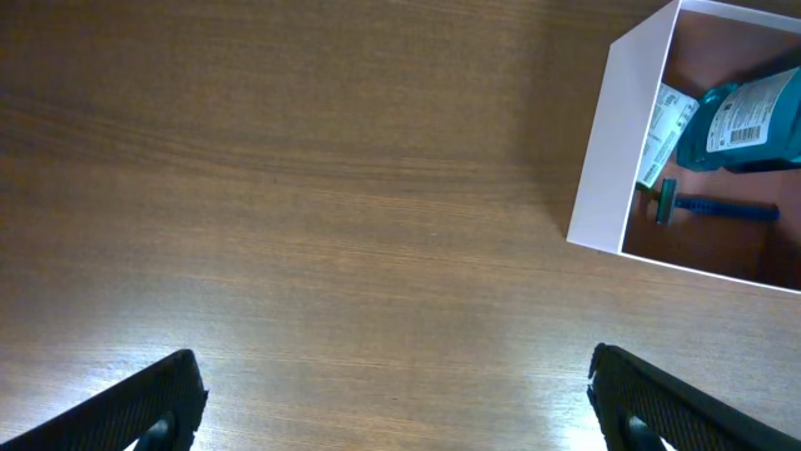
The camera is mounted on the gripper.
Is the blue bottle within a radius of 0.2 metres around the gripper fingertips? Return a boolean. False
